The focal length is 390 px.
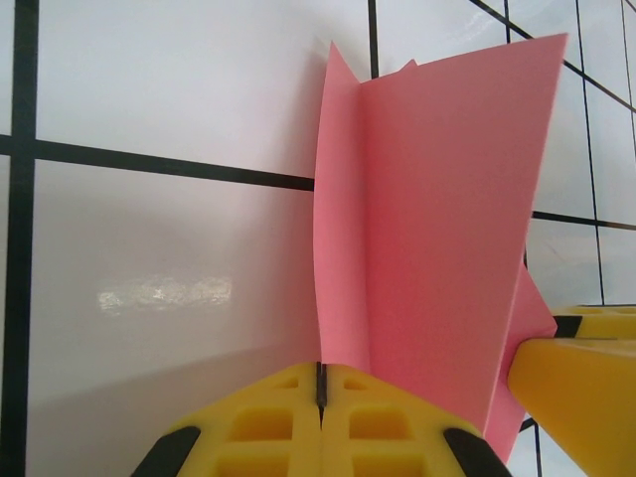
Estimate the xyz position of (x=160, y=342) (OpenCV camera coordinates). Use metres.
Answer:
(-0.036, 0.023, 0.089)

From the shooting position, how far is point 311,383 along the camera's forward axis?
0.080 metres

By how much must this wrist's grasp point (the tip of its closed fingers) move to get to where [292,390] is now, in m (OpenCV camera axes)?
(-0.006, -0.005, -0.016)

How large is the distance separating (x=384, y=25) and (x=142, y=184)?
108 millimetres

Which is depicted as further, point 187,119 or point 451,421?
point 187,119

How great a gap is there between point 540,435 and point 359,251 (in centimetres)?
14.7

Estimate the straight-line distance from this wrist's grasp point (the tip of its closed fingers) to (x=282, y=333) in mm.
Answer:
20

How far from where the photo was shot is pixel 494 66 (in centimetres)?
9.2

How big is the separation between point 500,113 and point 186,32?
0.081m

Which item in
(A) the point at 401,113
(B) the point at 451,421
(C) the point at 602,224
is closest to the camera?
(B) the point at 451,421

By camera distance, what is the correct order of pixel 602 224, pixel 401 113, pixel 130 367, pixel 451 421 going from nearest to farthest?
pixel 451 421
pixel 130 367
pixel 401 113
pixel 602 224

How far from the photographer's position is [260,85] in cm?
11.1

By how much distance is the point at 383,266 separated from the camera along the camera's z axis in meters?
0.120

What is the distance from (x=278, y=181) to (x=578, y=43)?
0.268 metres

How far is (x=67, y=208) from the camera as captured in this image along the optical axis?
0.081 m

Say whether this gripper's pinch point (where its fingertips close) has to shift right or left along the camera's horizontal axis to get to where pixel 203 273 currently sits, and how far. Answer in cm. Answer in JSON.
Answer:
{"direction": "left", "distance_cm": 2.9}

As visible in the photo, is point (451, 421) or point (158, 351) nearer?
point (451, 421)

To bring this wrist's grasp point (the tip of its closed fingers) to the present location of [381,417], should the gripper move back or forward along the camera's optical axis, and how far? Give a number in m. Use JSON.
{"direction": "back", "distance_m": 0.023}

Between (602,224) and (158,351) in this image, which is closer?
(158,351)

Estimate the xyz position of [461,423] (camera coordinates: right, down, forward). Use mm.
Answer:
(24, 30, 65)

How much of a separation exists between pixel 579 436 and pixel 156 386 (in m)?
0.098

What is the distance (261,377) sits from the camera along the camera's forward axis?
104mm

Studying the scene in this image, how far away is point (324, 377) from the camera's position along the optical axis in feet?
0.271

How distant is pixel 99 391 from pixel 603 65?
368 millimetres

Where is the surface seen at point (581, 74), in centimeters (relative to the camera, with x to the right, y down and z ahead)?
(17.8, -11.2, 26.0)

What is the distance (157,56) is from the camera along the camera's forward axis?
3.71 inches

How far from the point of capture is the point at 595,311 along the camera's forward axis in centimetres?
14.2
